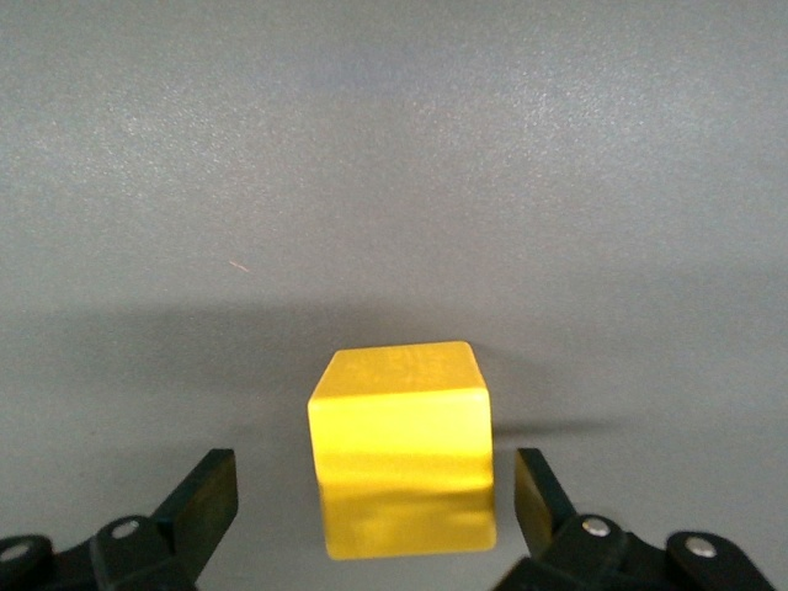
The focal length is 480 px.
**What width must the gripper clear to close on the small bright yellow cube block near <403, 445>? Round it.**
About 5 cm across.

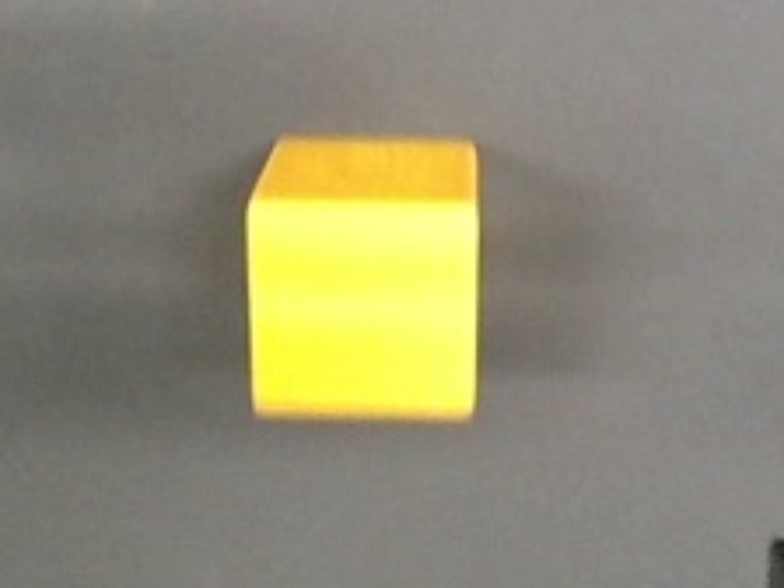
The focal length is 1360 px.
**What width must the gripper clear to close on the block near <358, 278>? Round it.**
About 5 cm across.

